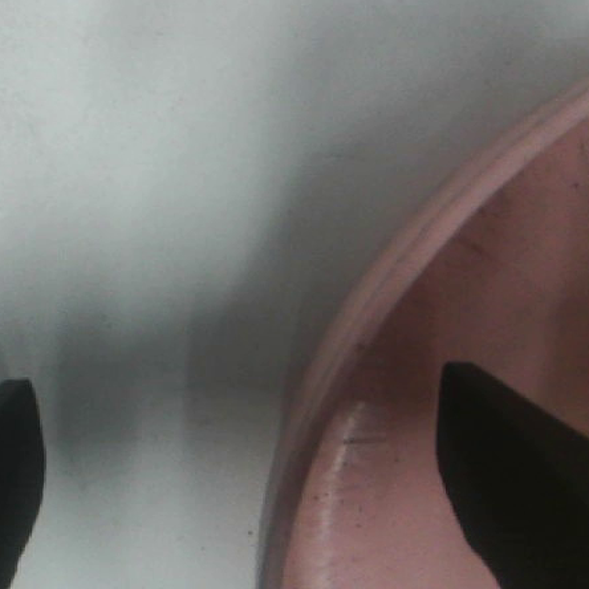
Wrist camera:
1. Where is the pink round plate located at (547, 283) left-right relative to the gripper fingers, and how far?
right: 5.8 centimeters
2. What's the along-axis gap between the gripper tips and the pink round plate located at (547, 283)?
about 0.8 centimeters
